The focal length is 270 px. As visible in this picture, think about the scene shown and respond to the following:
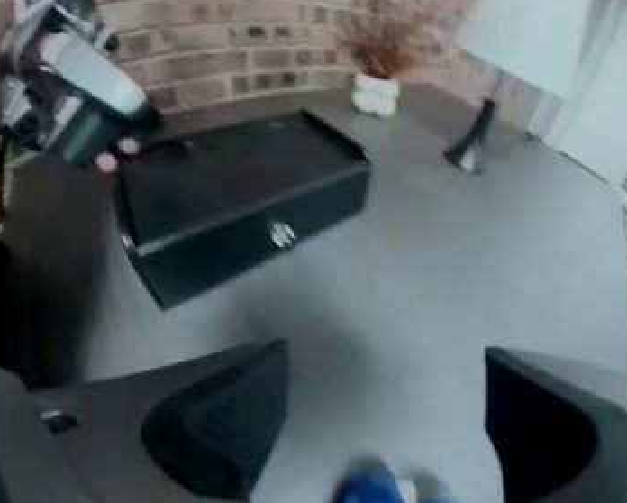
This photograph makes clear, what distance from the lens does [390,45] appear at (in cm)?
43.0

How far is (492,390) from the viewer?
73mm

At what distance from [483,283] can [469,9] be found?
52.15 inches

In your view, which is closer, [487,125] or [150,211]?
[150,211]

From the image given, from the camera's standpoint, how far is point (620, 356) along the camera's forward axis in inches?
7.82

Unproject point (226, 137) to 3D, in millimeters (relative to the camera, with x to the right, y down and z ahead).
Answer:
(-105, -127, 300)

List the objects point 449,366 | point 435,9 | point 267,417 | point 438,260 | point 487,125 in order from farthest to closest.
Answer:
point 435,9
point 487,125
point 438,260
point 449,366
point 267,417

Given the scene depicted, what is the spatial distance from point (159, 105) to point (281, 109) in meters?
0.301

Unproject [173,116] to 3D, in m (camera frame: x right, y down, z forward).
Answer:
(-0.288, -0.256, 0.494)

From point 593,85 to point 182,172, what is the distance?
3.756m

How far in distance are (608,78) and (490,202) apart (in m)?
3.392

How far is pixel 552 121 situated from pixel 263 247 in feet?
12.103

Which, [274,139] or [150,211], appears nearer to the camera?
[150,211]

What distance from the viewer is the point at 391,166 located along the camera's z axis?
0.426 m

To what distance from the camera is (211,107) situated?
0.524 meters

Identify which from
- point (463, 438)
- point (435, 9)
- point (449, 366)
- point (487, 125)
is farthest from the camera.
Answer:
point (435, 9)

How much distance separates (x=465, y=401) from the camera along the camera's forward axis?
199mm

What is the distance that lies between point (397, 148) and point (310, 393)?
0.436 m

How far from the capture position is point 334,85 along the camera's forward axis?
31.26 inches

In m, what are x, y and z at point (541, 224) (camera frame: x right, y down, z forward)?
(0.384, -0.038, 0.357)

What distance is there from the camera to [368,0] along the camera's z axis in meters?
0.613

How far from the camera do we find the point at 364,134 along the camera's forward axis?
49.7cm

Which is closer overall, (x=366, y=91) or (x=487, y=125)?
(x=487, y=125)
